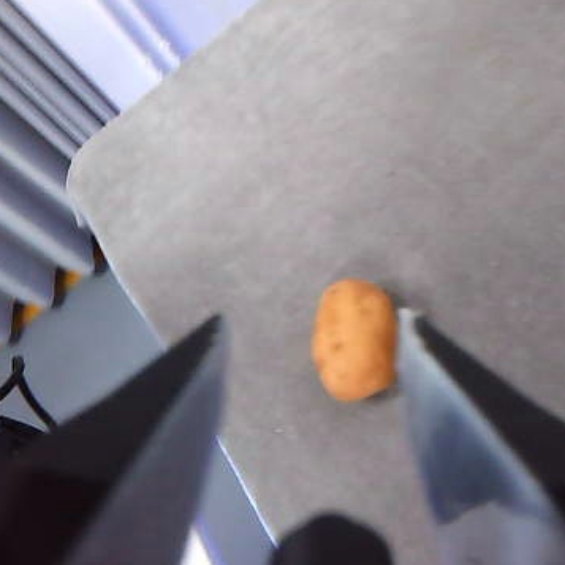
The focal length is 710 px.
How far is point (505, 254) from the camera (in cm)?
55.1
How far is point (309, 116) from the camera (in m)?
0.725
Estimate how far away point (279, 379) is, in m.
0.569
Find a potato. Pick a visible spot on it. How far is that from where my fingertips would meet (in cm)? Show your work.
Where the fingertips would meet: pixel (322, 329), depth ≈ 13.4 cm
Potato: pixel (356, 339), depth ≈ 50.2 cm
Forward = object depth - fingertip depth = 50.2 - 13.4 = 36.8 cm
Right of the fingertips ≈ 2.4 cm
Down from the fingertips ≈ 7.8 cm
Total distance = √(forward² + right² + down²) = √(36.8² + 2.4² + 7.8²) = 37.7 cm
